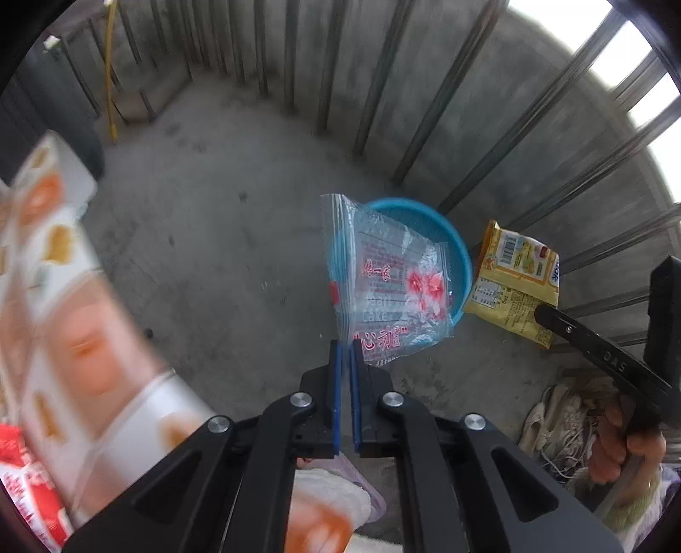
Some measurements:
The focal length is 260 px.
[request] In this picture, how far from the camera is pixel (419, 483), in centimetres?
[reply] 4.5
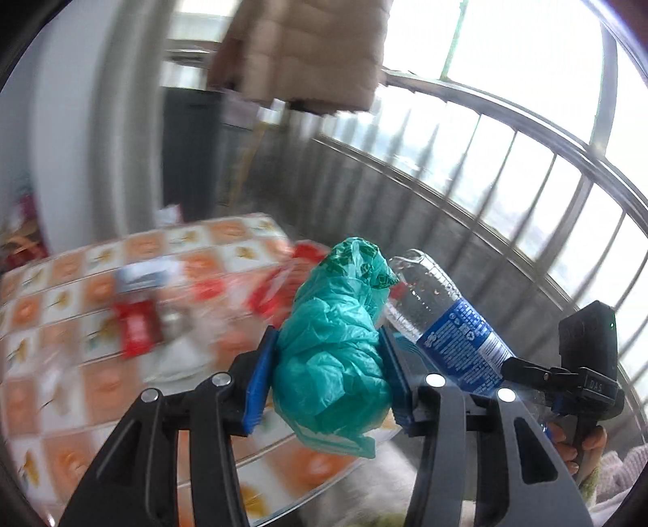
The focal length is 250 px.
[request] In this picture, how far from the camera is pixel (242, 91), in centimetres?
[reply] 63.9
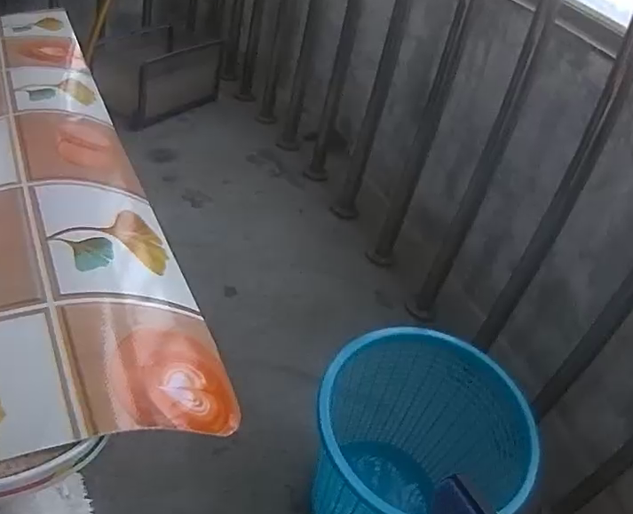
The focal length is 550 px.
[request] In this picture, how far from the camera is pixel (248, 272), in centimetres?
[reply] 102.5
